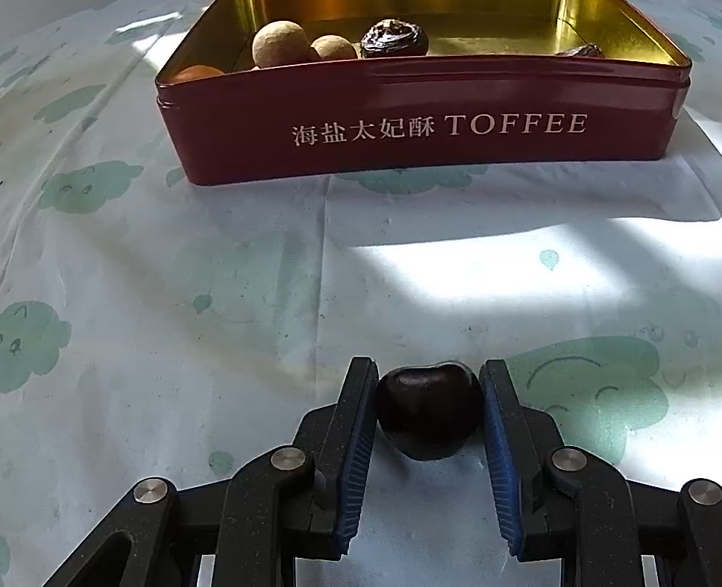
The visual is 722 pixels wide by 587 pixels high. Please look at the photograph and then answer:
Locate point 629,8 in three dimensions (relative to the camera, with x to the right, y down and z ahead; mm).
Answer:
(141, -153, 181)

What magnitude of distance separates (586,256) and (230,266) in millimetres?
131

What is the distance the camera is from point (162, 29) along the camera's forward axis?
1.104 ft

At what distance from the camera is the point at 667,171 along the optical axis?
172mm

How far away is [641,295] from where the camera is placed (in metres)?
0.14

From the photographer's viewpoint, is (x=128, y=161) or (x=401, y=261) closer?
(x=401, y=261)

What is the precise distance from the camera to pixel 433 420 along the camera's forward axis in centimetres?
10.6

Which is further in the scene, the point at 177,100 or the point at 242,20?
the point at 242,20

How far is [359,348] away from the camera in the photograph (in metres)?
0.14

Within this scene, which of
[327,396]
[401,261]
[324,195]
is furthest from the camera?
[324,195]

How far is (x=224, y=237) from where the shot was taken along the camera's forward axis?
0.574ft

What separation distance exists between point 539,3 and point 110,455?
36.5cm

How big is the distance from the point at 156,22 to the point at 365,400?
42.1cm

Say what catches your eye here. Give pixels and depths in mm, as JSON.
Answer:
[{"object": "wrinkled dark fruit", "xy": [393, 36], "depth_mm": 218}, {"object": "cloud-printed cloth", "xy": [124, 285], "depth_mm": 166}, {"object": "dark red tin marked TOFFEE", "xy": [424, 136], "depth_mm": 175}]

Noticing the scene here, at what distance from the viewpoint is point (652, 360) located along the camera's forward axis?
125 mm

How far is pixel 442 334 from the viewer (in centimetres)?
14.2

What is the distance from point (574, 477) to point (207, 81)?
171 mm

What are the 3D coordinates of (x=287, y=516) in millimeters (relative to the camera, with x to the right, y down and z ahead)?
(-13, 38, 72)
